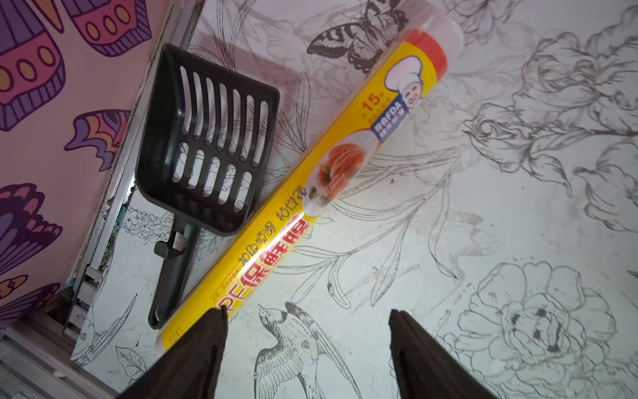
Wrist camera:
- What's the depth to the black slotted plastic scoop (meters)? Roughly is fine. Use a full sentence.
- The z-distance from the camera to the black slotted plastic scoop is 0.20 meters.
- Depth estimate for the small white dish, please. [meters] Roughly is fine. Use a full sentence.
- This image doesn't seem to have a small white dish in it.
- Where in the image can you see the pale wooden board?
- I don't see any pale wooden board in this image.
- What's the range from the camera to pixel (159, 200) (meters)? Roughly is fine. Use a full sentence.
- Pixel (159, 200) is at a depth of 0.19 meters.
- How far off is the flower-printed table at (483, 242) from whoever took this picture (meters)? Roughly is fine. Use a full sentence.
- The image puts the flower-printed table at (483, 242) at a depth of 0.18 meters.
